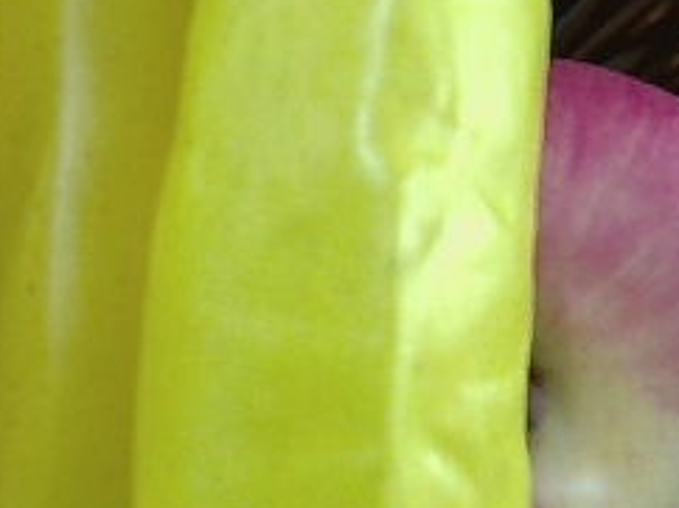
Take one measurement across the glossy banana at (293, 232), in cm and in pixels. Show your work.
Physical size ≈ 3.7 cm
Opposite edges: (159, 231), (532, 235)
Size in the image = √((532 - 159)² + (235 - 231)²) = 373 px
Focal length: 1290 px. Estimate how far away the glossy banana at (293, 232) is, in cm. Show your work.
Distance from the camera = focal length · physical size / size in the image = 1290 · 3.7 / 373 = 12.8 cm
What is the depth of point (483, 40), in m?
0.13
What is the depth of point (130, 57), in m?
0.15
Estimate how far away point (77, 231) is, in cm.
14.5
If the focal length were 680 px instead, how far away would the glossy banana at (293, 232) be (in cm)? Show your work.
Distance from the camera = focal length · physical size / size in the image = 680 · 3.7 / 373 = 6.7 cm
